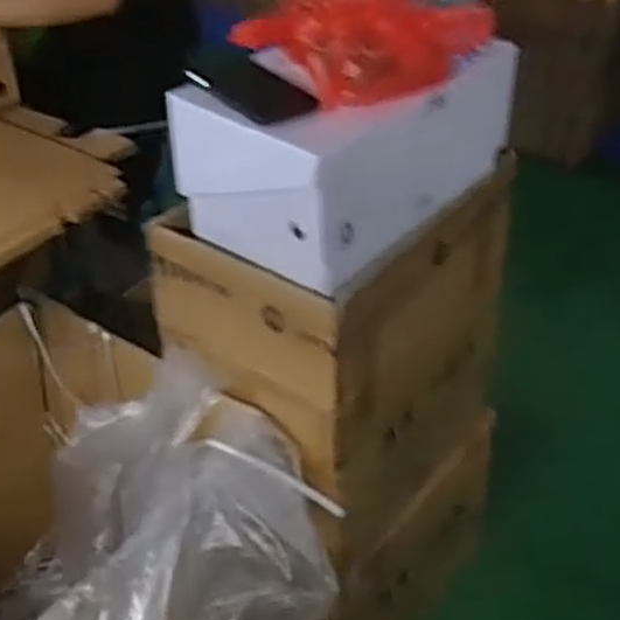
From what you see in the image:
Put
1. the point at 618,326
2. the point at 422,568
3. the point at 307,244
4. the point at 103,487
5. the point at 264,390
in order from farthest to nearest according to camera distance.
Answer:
the point at 618,326 → the point at 422,568 → the point at 103,487 → the point at 264,390 → the point at 307,244

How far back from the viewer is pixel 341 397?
950mm

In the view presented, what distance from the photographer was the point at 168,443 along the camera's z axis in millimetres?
1066

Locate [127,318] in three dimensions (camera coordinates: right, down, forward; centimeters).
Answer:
(-30.8, 1.4, 144.3)

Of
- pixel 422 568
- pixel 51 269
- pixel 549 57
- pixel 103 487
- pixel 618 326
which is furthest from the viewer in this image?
pixel 549 57

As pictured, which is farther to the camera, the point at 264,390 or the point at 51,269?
the point at 51,269

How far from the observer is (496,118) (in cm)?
100.5

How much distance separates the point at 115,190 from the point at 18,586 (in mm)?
700

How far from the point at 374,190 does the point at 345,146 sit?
0.224 ft

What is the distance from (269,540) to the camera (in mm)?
939

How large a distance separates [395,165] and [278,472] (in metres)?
0.357

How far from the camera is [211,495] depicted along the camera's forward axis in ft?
3.045

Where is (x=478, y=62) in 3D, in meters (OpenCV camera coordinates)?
(0.185, -0.273, 0.943)

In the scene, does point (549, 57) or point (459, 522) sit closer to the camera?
point (459, 522)

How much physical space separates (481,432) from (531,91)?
4.297 feet

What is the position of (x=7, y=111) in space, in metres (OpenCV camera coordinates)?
(-0.451, -0.296, 1.269)

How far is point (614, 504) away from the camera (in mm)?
2082

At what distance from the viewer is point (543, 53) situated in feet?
7.403

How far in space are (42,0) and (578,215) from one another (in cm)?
201.9

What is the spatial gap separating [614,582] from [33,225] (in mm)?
1691

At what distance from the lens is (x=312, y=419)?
95.8 cm

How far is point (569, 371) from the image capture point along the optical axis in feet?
7.031

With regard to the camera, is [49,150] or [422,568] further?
[422,568]
